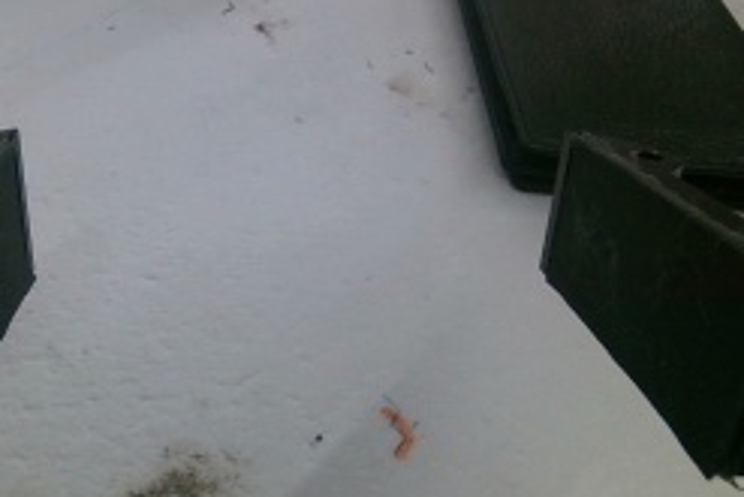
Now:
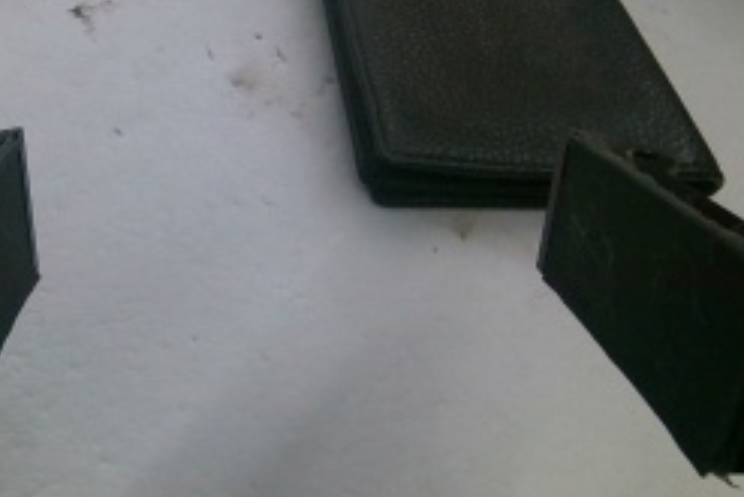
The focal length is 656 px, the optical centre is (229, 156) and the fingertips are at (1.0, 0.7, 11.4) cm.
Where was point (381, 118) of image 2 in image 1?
[523, 115]
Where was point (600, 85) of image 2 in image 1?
[723, 100]
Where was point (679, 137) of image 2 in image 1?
out of view
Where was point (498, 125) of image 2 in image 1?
[627, 126]
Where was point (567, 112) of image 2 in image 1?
[692, 121]
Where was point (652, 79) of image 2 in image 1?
out of view
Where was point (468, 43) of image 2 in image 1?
[597, 58]
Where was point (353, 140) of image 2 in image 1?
[496, 134]
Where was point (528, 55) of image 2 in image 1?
[654, 71]
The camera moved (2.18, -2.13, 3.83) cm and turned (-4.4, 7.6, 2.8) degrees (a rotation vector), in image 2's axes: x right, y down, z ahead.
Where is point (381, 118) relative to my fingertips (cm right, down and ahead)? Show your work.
Match in image 1: (523, 115)
Lens distortion: small
With the camera's turn undone = (523, 115) rotated by (4.4, -7.6, -2.8) degrees = (422, 56)
Disparity in y = 56 - 118 = -62 px
Pixels from centre = 56 - 156 = -100 px
Depth = (focal length * move down - pixels from centre * move ahead) / disparity = (656 * (-2.13) - (-100) * 3.83) / (-62) = (-1397.28 - (-383)) / (-62) = -1014.28 / (-62) = 16.4 cm
Right of the camera = (x - centre x) * depth / focal length = (381 - 229) * 16.4 / 656 = 3.8 cm
Down from the camera = (y - centre y) * depth / focal length = (118 - 156) * 16.4 / 656 = -0.9 cm
From the fingertips = (right, down, depth) - fingertips = (3.8, -0.9, 16.4) - (1.0, 0.7, 11.4) = (2.8, -1.6, 5.0) cm
If I closed now, would that point be between the fingertips? no
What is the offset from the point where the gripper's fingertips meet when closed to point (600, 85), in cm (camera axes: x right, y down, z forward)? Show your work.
Match in image 1: (723, 100)
Lens distortion: small
With the camera's turn undone = (723, 100) rotated by (4.4, -7.6, -2.8) degrees = (598, 35)
Disparity in y = 35 - 85 = -50 px
Pixels from centre = 35 - 156 = -121 px
Depth = (focal length * move down - pixels from centre * move ahead) / disparity = (656 * (-2.13) - (-121) * 3.83) / (-50) = (-1397.28 - (-463.43)) / (-50) = -933.85 / (-50) = 18.7 cm
Right of the camera = (x - centre x) * depth / focal length = (600 - 229) * 18.7 / 656 = 10.6 cm
Down from the camera = (y - centre y) * depth / focal length = (85 - 156) * 18.7 / 656 = -2.0 cm
From the fingertips = (right, down, depth) - fingertips = (10.6, -2.0, 18.7) - (1.0, 0.7, 11.4) = (9.6, -2.7, 7.3) cm
If I closed now, would that point be between the fingertips? no
